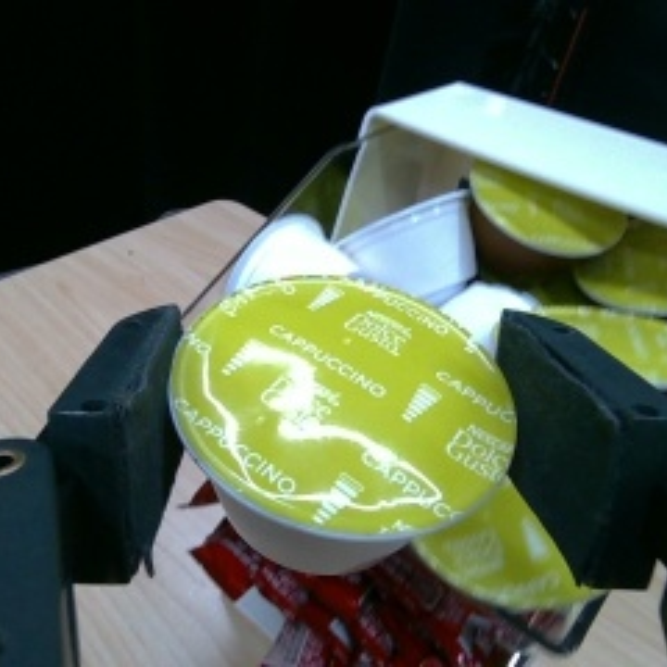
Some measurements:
[request] Could you tell me whether the yellow-green patterned foil lid seen at x=343, y=407 would fit into a gap 2 cm wide?
[reply] no
